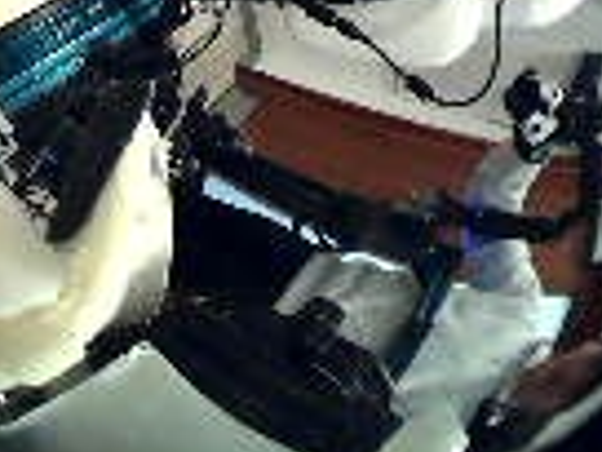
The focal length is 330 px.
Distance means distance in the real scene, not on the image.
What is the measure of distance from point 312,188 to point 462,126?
1.049m

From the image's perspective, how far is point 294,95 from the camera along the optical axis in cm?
175.4

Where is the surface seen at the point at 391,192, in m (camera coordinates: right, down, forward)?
(0.378, -0.111, 1.604)

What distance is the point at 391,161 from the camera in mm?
1651

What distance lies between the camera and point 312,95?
5.615 ft

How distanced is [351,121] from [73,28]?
1.526 m

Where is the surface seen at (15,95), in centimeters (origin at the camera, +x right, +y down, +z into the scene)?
(-35.2, -10.5, 33.4)

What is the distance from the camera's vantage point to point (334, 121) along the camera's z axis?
68.27 inches

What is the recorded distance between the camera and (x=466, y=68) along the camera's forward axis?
1350 mm

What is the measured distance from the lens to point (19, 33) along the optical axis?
0.910 ft

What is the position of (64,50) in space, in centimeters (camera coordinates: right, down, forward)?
(-30.6, -18.1, 34.3)

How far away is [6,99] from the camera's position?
0.328 meters

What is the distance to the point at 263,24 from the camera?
157.7 centimetres

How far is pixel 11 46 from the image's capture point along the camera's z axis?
281 mm
